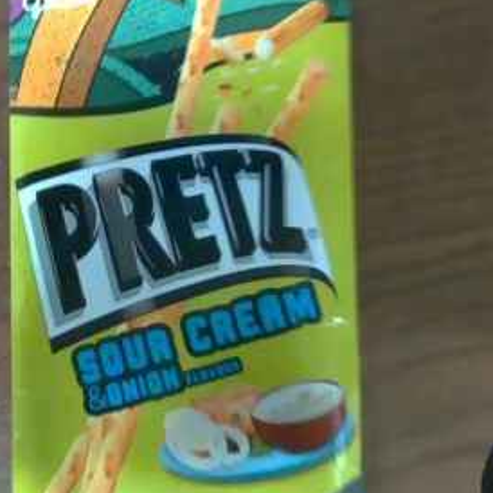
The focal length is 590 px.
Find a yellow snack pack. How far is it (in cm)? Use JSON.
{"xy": [184, 294], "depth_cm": 12.3}
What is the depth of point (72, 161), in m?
0.129
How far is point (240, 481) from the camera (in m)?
0.118
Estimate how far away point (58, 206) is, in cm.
12.8
